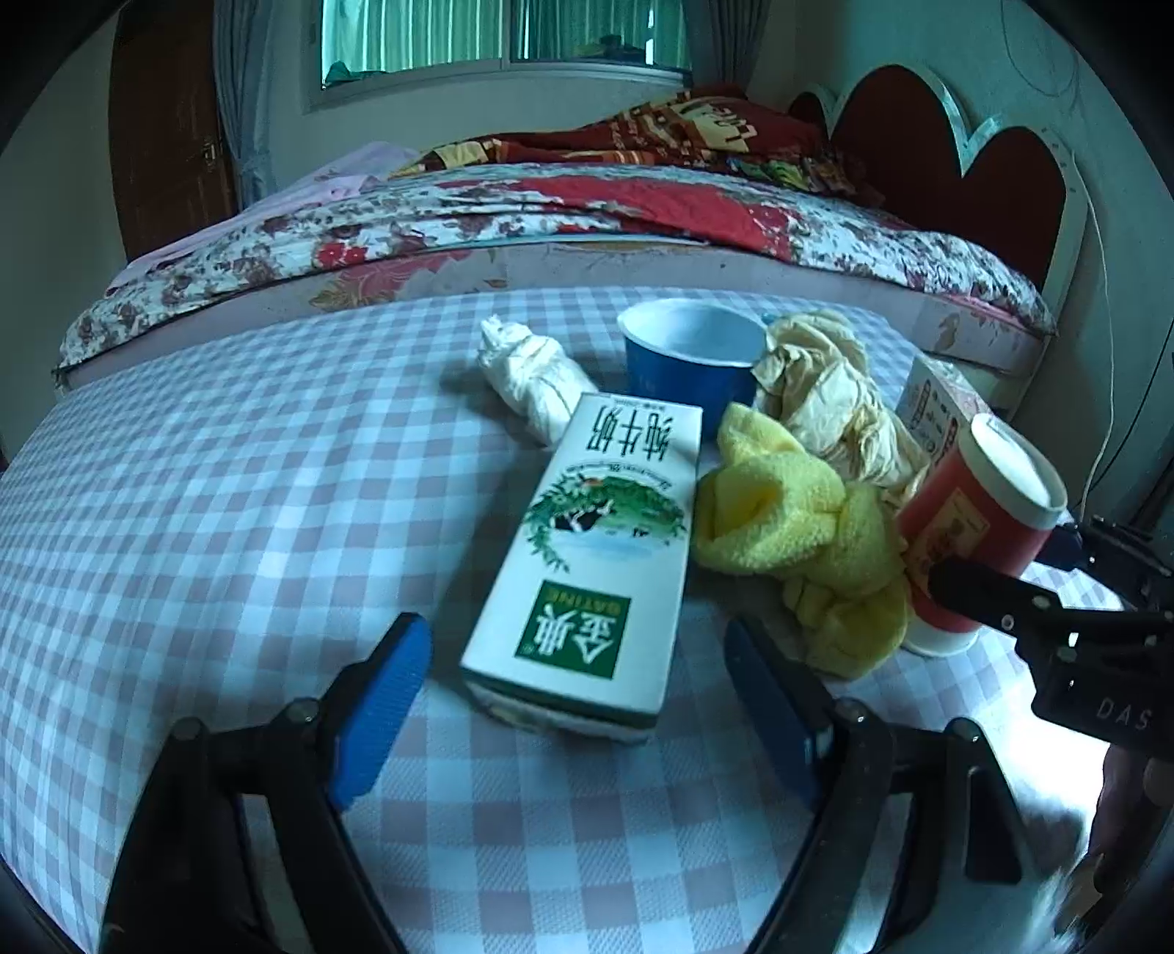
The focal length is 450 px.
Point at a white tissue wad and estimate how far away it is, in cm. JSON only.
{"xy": [529, 375], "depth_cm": 22.0}
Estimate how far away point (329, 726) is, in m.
0.066
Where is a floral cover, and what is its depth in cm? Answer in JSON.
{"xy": [588, 213], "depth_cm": 40.0}
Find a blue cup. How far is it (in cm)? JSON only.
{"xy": [690, 360], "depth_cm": 18.8}
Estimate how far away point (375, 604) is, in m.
0.156
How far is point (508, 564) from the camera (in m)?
0.127
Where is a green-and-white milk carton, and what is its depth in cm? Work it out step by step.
Location: (595, 558)
Opposite edges: (508, 550), (683, 580)
Size in pixels = √((683 − 508)² + (580 − 550)²) = 178 px
Real size ≈ 5.2 cm
Distance from the camera = focal length × real size / size in pixels = 450 × 5.2 / 178 = 13.1 cm
